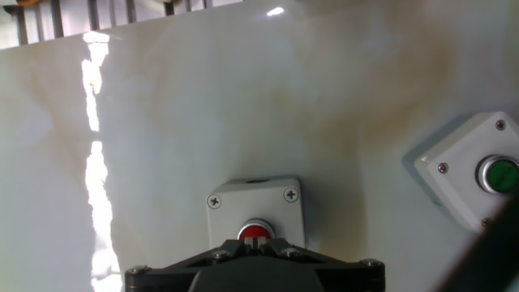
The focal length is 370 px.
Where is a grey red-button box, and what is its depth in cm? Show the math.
Pixel: (255, 212)
Opposite edges: (207, 216), (303, 211)
Span in the image = √((303 - 207)² + (216 - 211)²) = 96 px
Physical span ≈ 7.2 cm
Distance from the camera = focal length × physical span / span in the image = 370 × 7.2 / 96 = 27.8 cm
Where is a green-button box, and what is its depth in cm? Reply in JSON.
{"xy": [478, 178], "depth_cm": 26.8}
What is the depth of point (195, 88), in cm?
36.5
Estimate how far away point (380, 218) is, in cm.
34.9
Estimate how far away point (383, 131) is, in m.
0.348
